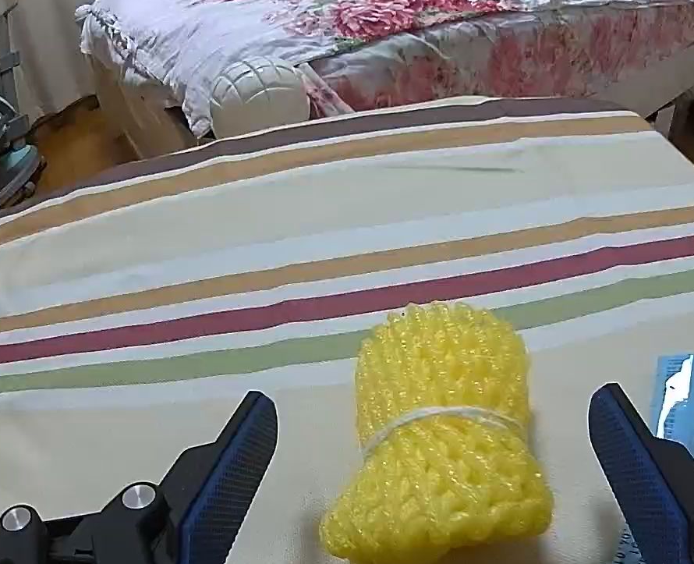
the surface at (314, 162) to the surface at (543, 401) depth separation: 12.1 centimetres
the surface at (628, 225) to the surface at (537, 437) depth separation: 5.5 centimetres
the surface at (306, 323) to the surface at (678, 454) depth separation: 11.2 centimetres
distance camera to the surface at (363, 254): 20.6 centimetres
